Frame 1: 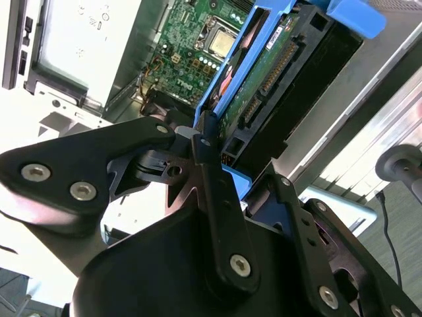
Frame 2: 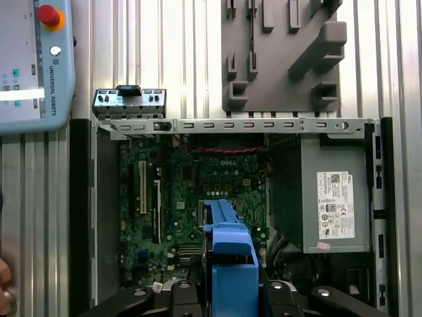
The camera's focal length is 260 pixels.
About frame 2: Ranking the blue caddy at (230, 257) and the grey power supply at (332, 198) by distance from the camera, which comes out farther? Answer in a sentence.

Of the blue caddy at (230, 257) and the grey power supply at (332, 198), the one with the larger depth is the grey power supply.

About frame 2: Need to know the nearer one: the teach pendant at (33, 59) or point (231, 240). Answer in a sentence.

Out of the teach pendant at (33, 59) and point (231, 240), closest to the camera is point (231, 240).

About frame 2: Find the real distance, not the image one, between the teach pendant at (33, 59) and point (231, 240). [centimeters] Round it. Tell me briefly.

Straight-line distance, the teach pendant at (33, 59) to point (231, 240): 46 cm.

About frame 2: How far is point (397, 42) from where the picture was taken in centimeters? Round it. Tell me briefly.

The camera sees point (397, 42) at a depth of 48 cm.

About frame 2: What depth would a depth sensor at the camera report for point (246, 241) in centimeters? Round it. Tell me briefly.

The range from the camera to point (246, 241) is 12 cm.

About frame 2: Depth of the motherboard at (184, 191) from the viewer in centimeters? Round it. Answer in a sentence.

From where the picture was taken, the motherboard at (184, 191) is about 43 cm away.

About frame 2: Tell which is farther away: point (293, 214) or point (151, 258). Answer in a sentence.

Out of point (293, 214) and point (151, 258), the one further from the camera is point (151, 258).

